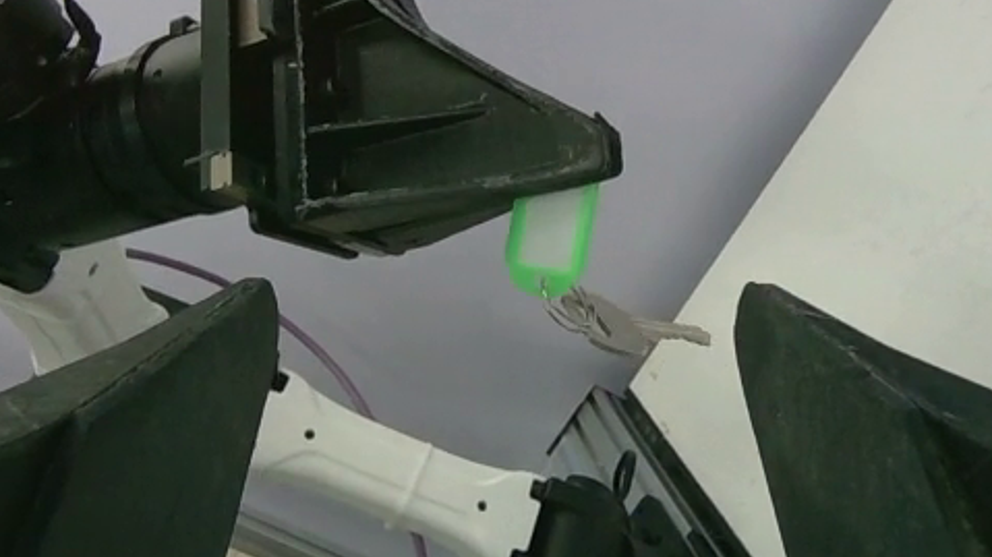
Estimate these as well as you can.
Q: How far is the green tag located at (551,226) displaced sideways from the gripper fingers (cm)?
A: right by 1.1 centimeters
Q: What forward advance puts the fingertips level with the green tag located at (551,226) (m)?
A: 0.048 meters
